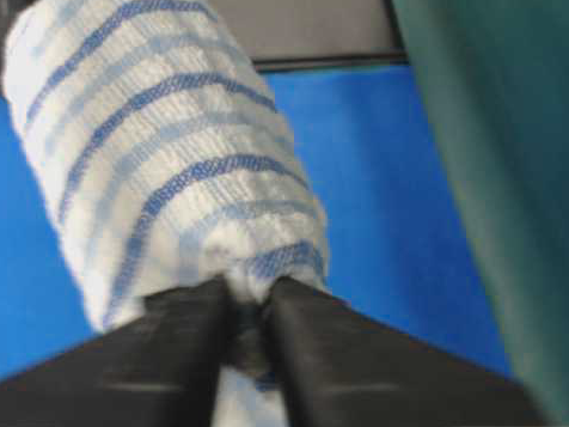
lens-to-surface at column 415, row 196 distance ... 69.8 cm
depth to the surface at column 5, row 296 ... 59.4 cm
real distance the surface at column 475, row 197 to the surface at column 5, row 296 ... 38.9 cm
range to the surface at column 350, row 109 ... 73.4 cm
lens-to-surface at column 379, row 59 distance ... 76.0 cm
